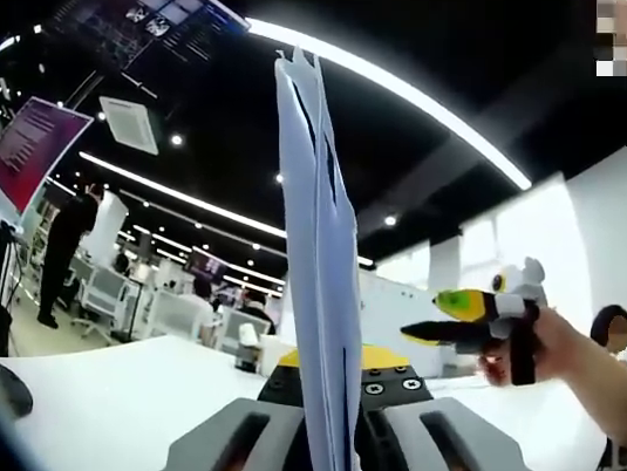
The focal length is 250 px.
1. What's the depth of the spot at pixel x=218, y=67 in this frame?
Approximately 186.3 cm.
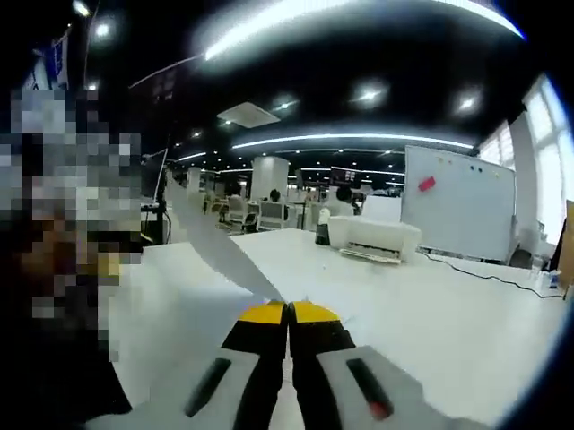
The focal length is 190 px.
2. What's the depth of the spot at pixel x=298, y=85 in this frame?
Approximately 252.8 cm.
